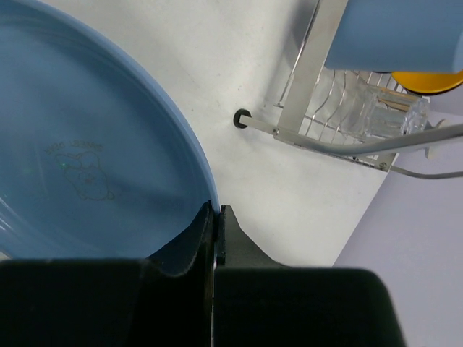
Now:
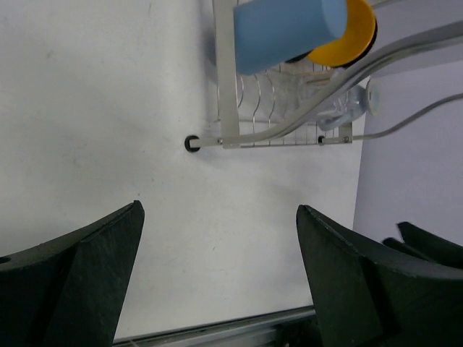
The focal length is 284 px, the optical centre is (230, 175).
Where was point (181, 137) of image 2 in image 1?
[233, 107]
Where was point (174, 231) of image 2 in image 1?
hidden
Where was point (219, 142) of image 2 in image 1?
[275, 132]
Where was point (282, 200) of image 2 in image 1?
[297, 202]
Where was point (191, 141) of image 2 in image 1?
[242, 116]
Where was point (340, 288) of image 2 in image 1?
on the gripper
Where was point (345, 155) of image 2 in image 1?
[369, 178]
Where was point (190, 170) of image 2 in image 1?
[228, 145]
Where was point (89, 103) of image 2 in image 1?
[157, 37]
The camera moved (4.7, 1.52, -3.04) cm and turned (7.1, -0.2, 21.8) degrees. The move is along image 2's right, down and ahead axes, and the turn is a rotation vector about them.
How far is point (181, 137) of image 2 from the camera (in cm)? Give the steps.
Same point in image 1: (233, 107)
Lens distortion: small
Without the rotation = (233, 107) rotated by (-7.1, 0.2, -21.8) degrees = (215, 146)
Parallax in x = 215 − 181 = 34 px
Pixels from centre = 215 − 230 = -15 px
Depth = (focal length × move right − pixels from centre × move ahead) / parallax = (284 × 4.7 − (-15) × (-3.04)) / 34 = (1334.8 − 45.6) / 34 = 1289.2 / 34 = 37.9 cm
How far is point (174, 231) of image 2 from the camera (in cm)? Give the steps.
Same point in image 1: hidden, so can't triangulate
Depth ≈ 36.9 cm
